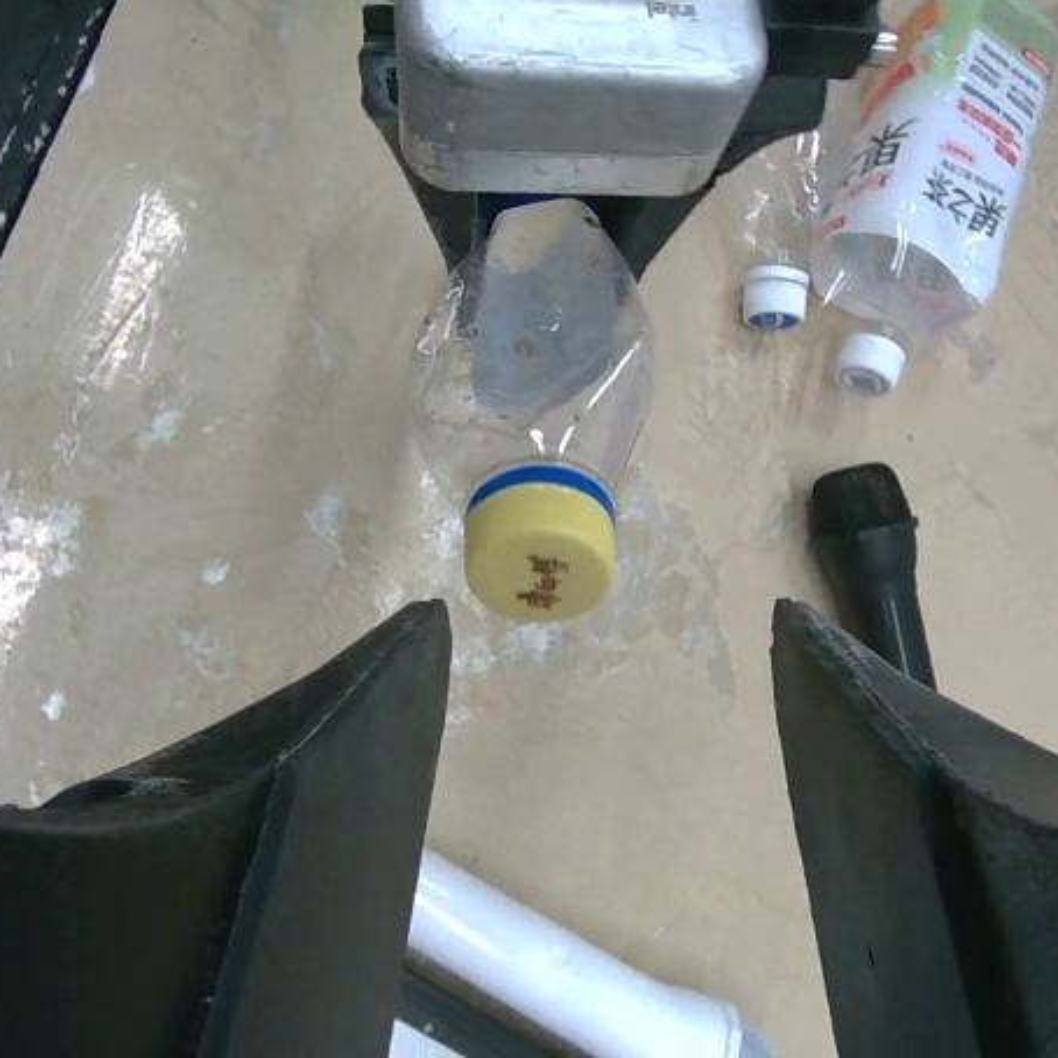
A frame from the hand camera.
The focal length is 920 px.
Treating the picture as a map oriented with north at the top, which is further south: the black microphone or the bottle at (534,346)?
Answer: the black microphone
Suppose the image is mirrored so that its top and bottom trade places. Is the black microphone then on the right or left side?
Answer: right
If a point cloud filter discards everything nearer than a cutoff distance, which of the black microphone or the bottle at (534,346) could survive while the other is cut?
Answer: the black microphone
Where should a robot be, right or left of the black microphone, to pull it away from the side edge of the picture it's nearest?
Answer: left
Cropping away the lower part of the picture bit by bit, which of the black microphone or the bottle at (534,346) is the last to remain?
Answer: the bottle
